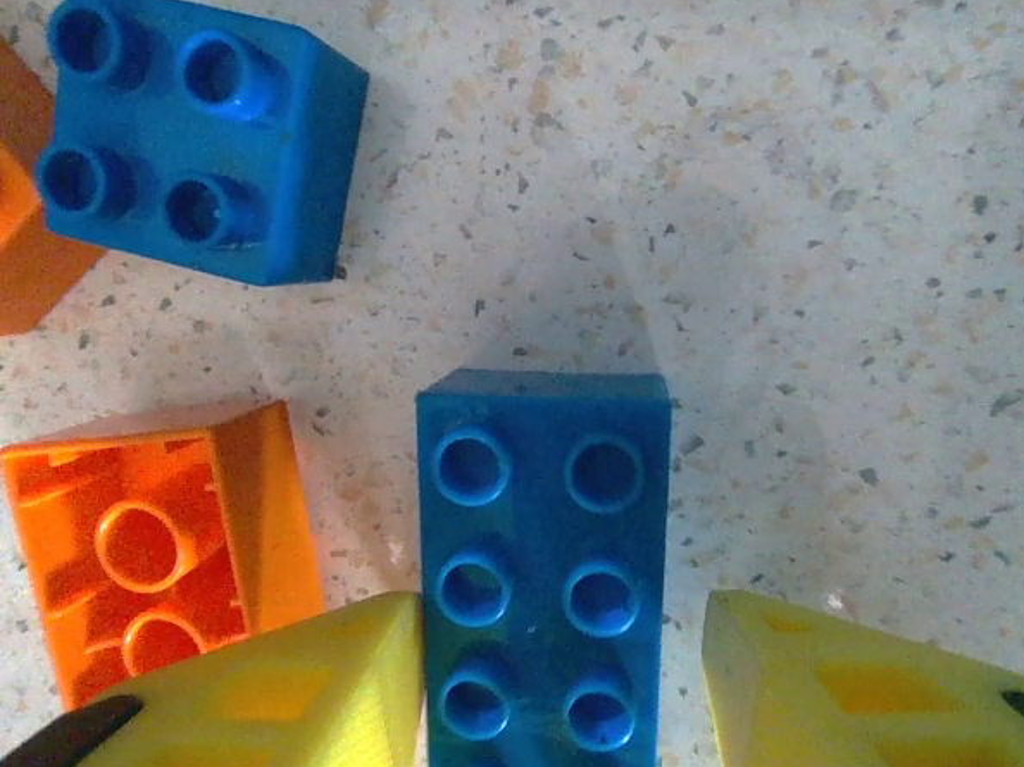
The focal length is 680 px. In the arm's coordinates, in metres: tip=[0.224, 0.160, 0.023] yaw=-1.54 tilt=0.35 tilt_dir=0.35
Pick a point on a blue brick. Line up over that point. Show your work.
Blue brick: pixel (542, 467)
Spot straight below the gripper: (564, 626)
Offset right in the image ≈ -0.001 m
Offset up in the image ≈ 0.024 m
Image right, in the arm's axes = (cos(yaw), sin(yaw)) = (cos(-1.54), sin(-1.54)) = (0.031, -1.000)
Image up, in the arm's axes = (-sin(yaw), cos(yaw)) = (1.000, 0.031)
Move = offset right × image right + offset up × image up = -0.001 × (0.031, -1.000) + 0.024 × (1.000, 0.031) = (0.024, 0.002) m
Goal = tip + move = (0.224, 0.160) + (0.024, 0.002) = (0.248, 0.162) m
Distance to move = √(0.024² + 0.002²) = 0.024 m
Lined up to begin with (within 0.02 m)? 0.024 ≥ 0.02, so no
